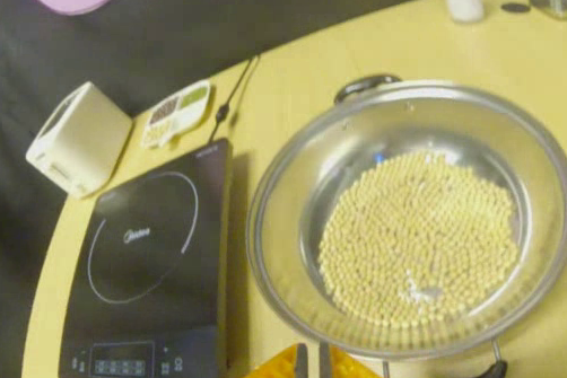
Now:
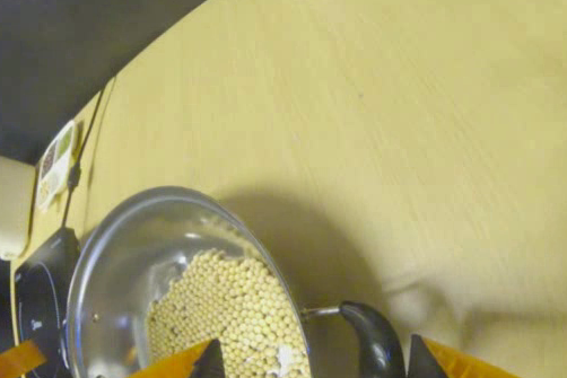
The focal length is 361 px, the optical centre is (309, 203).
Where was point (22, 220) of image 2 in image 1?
[109, 158]
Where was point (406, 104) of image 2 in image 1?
[544, 85]
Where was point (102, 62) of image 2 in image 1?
[257, 40]
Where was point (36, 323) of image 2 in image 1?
[137, 232]
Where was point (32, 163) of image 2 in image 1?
[131, 115]
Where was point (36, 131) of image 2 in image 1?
[156, 84]
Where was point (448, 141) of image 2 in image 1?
out of view
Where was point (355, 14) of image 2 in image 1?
[500, 41]
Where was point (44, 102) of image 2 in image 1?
[183, 57]
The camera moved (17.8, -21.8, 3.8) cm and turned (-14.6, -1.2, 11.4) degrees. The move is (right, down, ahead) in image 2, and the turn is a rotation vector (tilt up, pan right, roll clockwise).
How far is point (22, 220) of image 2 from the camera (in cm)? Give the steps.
Match in image 1: (109, 158)
Lens distortion: too large to triangulate
Depth ≈ 57.2 cm
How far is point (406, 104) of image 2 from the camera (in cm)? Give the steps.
Match in image 1: (544, 85)
Lens distortion: too large to triangulate
Depth ≈ 25.0 cm
